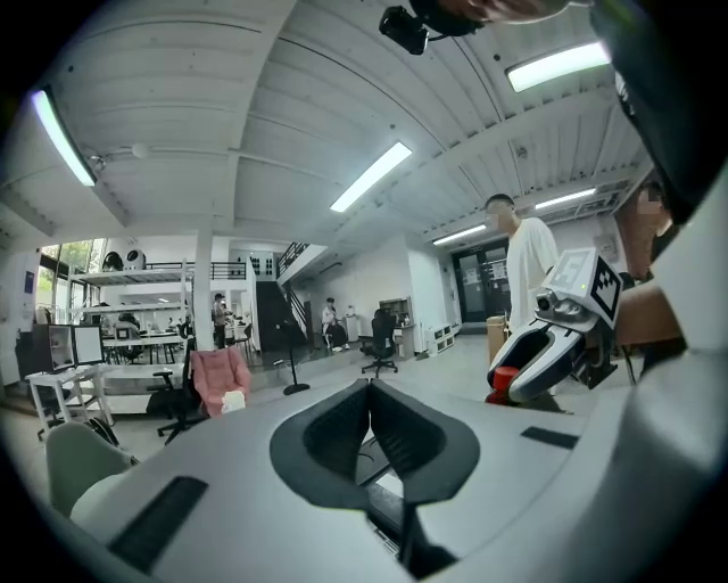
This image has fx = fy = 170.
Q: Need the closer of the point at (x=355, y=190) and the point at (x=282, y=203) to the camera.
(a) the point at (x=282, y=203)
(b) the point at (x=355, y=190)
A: (b)
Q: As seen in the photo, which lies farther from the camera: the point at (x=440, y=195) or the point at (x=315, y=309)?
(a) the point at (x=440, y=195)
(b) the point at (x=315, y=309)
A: (b)
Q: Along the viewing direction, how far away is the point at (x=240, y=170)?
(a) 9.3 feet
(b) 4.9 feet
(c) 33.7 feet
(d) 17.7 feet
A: (b)
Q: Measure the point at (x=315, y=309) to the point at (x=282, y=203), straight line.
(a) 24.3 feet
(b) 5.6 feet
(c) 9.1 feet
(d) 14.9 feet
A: (d)
